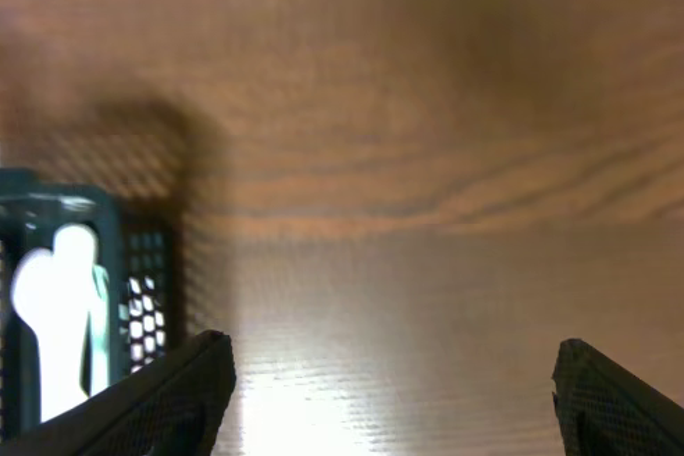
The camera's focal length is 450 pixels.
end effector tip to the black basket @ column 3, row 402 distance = 32.0 cm
